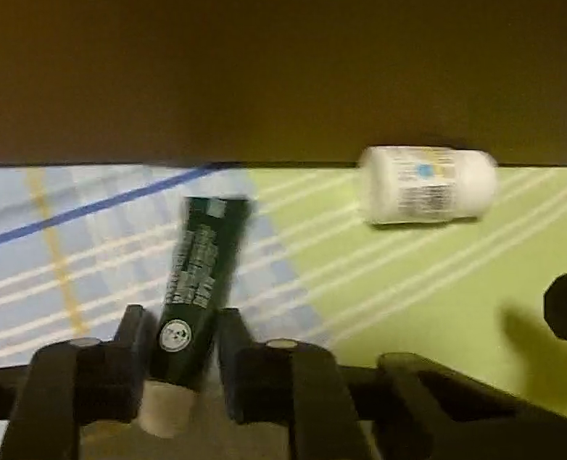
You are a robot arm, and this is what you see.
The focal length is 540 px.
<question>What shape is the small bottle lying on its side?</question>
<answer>It is a short, rounded cylinder.</answer>
<question>Compare the depth of the spot seen at x=190, y=31 and the point at x=187, y=448. Which is farther?</question>
<answer>The point at x=187, y=448.</answer>
<question>What's the depth to the white pill bottle seen at x=429, y=187, in cm? No need to be exact.</question>
<answer>18 cm.</answer>
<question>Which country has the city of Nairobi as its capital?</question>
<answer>Kenya</answer>
<question>Does the point at x=530, y=261 fall at a range of less than 30 cm from the camera? Yes or no?</question>
<answer>Yes.</answer>
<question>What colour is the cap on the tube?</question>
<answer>The cap is a pale, whitish beige.</answer>
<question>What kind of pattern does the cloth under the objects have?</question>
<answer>The cloth has a pattern of crossing stripes and lines, like a plaid.</answer>
